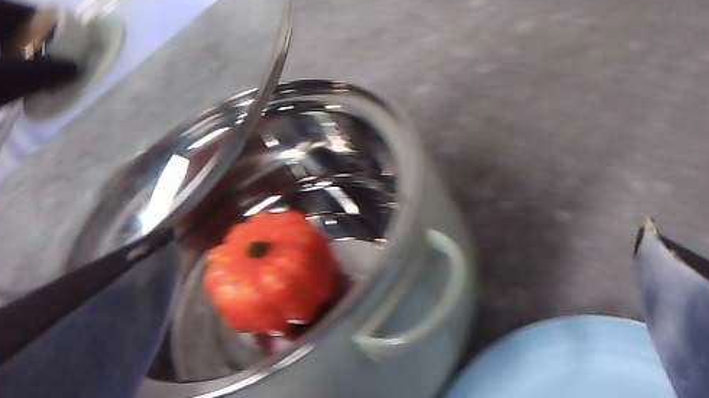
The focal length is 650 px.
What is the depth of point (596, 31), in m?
0.613
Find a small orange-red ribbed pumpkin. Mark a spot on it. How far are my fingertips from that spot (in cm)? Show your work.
Where the fingertips would meet: pixel (408, 244), depth ≈ 13.4 cm
Small orange-red ribbed pumpkin: pixel (271, 269), depth ≈ 39.6 cm
Forward = object depth - fingertip depth = 39.6 - 13.4 = 26.2 cm
Right of the fingertips ≈ -8.4 cm
Down from the fingertips ≈ 6.6 cm
Straight-line distance = √(forward² + right² + down²) = √(26.2² + (-8.4)² + 6.6²) = 28.3 cm
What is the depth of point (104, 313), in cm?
9.9
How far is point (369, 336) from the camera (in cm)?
32.6
